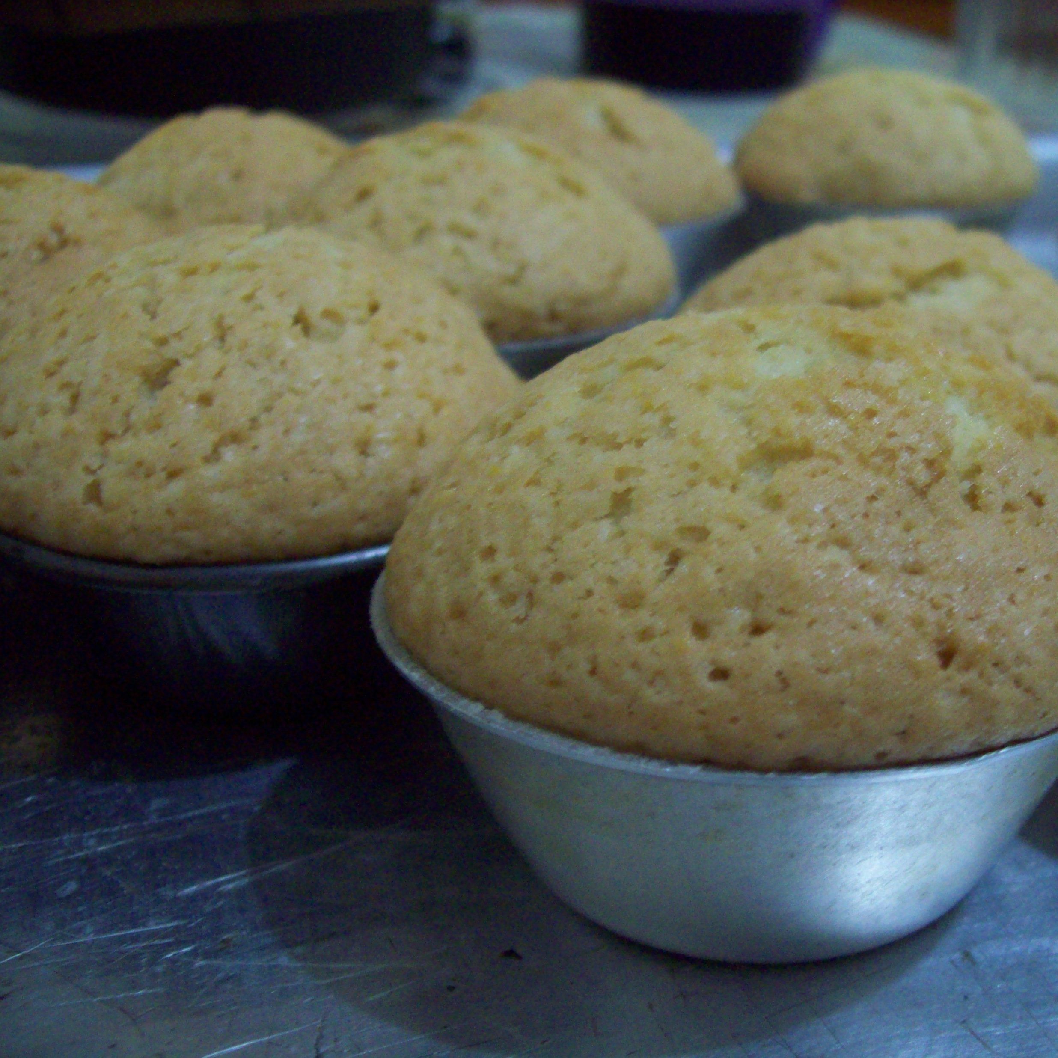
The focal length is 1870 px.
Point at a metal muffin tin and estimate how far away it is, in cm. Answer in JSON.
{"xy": [744, 833], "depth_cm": 17.2}
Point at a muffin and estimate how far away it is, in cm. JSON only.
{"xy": [775, 549], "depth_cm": 17.3}
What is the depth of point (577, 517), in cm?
17.9
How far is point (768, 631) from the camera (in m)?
0.172
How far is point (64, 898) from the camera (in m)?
0.195
